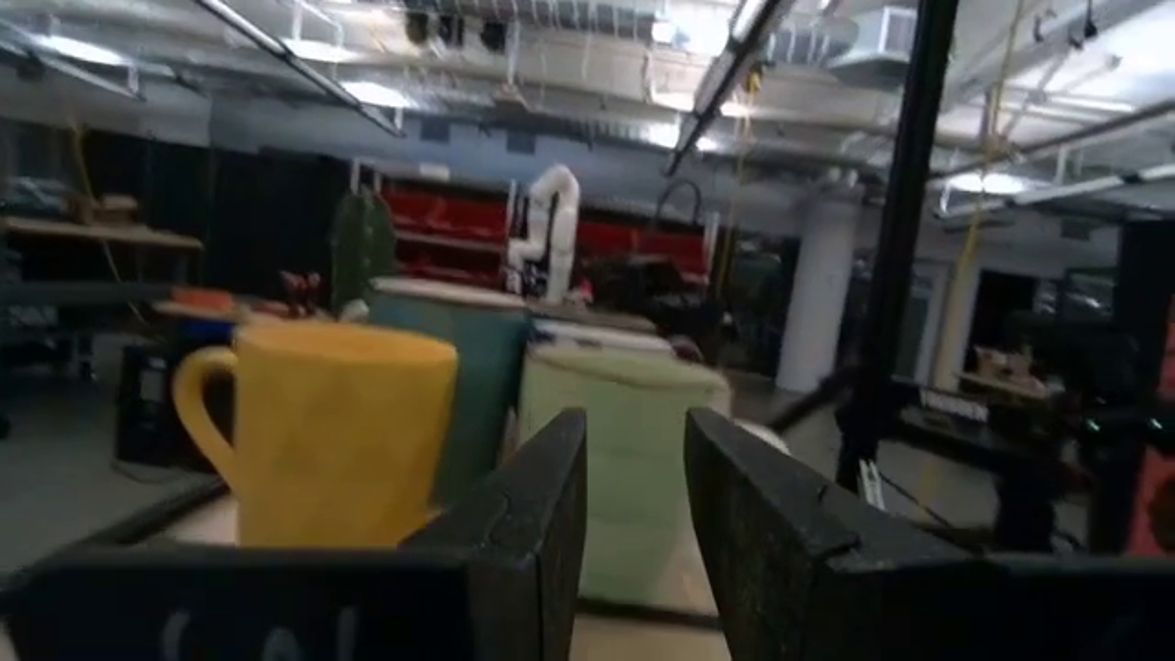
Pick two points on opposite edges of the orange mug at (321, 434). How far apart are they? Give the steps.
Real size ~ 11.4 cm
Endpoints: (186, 431), (445, 437)
Size in pixels = sqrt((445 - 186)**2 + (437 - 431)**2) = 259 px
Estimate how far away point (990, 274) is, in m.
4.386
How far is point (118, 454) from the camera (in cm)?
277.4
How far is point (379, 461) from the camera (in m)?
0.227
